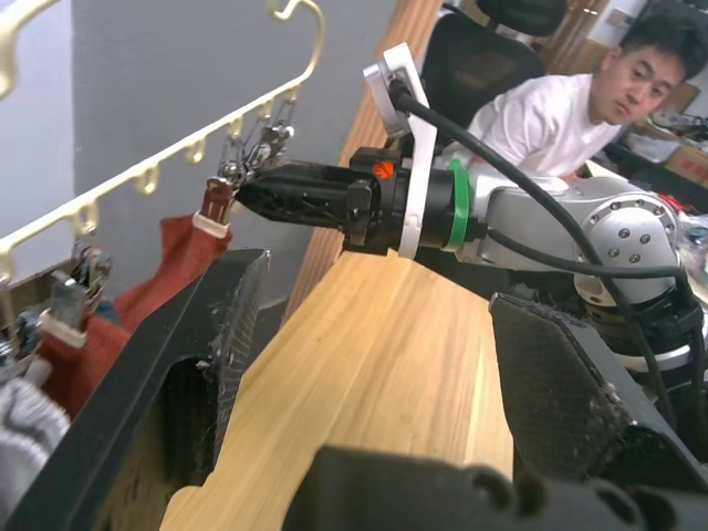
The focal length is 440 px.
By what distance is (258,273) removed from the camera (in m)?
0.090

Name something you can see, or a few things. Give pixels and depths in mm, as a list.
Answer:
- person (542, 112): 994 mm

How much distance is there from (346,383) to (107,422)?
0.452 m

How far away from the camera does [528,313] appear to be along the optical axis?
92mm

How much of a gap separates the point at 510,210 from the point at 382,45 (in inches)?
12.91

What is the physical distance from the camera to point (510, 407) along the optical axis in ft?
0.305

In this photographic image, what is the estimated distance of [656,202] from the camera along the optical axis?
220 mm

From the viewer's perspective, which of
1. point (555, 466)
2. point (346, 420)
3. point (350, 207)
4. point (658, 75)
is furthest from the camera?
point (658, 75)

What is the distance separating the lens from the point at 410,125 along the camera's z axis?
0.773 ft

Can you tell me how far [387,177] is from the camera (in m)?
0.249

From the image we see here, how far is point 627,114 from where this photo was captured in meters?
0.960

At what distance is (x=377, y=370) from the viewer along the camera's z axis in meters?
0.520

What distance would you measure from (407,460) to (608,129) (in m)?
1.185

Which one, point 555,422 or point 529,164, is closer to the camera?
point 555,422

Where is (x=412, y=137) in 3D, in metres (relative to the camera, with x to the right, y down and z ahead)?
(0.032, -0.072, 0.246)

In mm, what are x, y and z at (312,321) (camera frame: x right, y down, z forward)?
(-55, 74, 570)

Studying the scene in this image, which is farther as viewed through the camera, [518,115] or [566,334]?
[518,115]

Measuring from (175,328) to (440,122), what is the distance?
181mm
